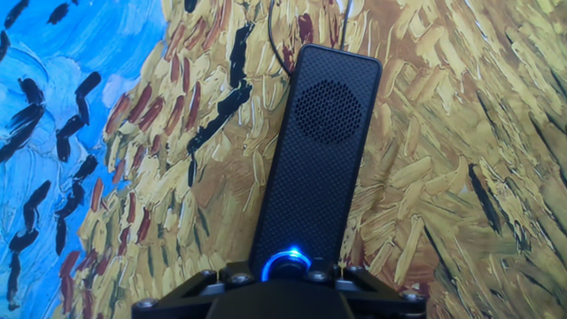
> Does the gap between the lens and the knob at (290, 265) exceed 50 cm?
no
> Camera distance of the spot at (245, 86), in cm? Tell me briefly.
Close to 31.9 cm.
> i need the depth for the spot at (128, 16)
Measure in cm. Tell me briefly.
31.2 cm from the camera.
